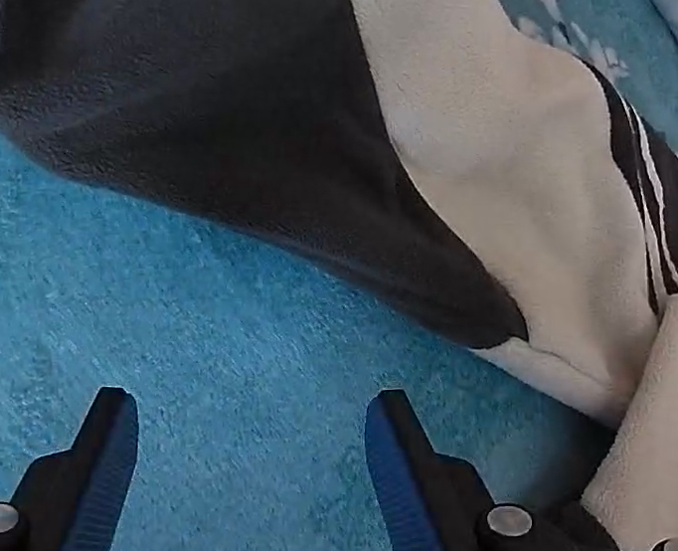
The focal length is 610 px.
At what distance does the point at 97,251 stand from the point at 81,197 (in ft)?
0.051

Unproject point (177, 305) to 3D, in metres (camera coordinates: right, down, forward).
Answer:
(-0.044, 0.009, 0.163)

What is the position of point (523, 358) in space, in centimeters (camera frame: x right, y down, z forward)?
(6.3, 2.8, 19.8)

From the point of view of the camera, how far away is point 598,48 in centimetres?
30.7

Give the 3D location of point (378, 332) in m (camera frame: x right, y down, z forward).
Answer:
(0.013, 0.018, 0.194)

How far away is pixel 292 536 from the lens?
169 mm

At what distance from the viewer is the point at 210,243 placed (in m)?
0.170

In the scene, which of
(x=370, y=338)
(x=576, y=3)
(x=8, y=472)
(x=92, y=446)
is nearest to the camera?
(x=92, y=446)

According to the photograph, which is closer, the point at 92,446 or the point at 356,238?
the point at 92,446

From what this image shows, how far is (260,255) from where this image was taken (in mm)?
177

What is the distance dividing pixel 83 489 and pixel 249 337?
9.4 cm

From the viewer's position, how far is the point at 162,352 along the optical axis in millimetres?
159

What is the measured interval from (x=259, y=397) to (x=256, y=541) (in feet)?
0.141

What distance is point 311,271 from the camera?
185 millimetres

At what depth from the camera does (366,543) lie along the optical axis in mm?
180

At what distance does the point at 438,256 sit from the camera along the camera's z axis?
0.572ft

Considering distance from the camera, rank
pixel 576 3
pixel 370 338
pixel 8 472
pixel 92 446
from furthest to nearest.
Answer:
pixel 576 3 → pixel 370 338 → pixel 8 472 → pixel 92 446

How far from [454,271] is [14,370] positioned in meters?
0.125

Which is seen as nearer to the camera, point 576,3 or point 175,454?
point 175,454

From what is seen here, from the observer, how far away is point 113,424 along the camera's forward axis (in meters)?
0.096

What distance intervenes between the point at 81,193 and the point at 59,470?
0.303 feet
